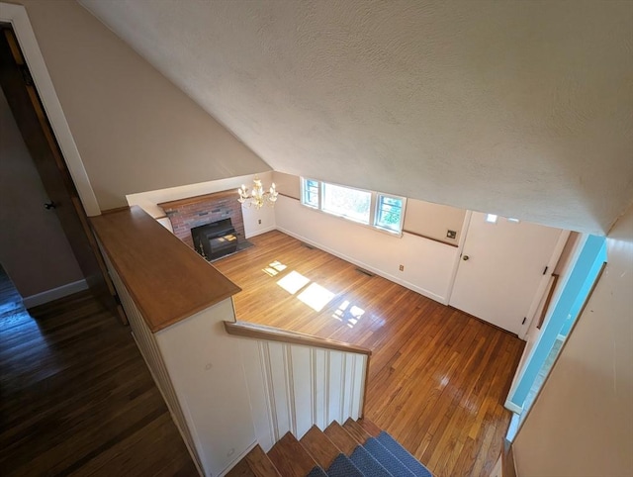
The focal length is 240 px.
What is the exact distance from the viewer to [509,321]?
319cm

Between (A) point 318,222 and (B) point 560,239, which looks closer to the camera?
(B) point 560,239

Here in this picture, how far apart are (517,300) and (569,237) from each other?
3.15ft

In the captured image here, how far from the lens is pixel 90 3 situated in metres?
1.52

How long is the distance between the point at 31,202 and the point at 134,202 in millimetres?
2059

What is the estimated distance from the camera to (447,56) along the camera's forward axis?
0.84 metres

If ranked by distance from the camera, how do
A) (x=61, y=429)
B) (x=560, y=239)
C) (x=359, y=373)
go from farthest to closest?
1. (x=560, y=239)
2. (x=359, y=373)
3. (x=61, y=429)

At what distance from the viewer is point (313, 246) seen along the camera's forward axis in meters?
5.54

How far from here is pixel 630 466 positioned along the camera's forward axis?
425 millimetres

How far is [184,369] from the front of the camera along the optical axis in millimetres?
899

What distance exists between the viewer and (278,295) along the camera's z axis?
4.03 metres

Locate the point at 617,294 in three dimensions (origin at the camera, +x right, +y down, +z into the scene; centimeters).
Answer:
(92, 17, 74)

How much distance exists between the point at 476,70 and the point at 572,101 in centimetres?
31

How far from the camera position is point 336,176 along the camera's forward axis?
270cm

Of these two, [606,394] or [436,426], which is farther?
[436,426]

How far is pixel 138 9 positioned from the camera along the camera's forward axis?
136 cm

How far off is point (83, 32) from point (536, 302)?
4911mm

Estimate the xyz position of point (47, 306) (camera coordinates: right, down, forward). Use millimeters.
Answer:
(-2671, 674, 2396)

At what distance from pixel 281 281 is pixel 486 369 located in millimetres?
3138

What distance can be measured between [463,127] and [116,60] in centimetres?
241

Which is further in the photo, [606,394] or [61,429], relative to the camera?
[61,429]

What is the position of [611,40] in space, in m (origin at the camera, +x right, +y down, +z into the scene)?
(0.70, -0.47, 0.57)

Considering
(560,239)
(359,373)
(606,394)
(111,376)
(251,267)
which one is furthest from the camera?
(251,267)
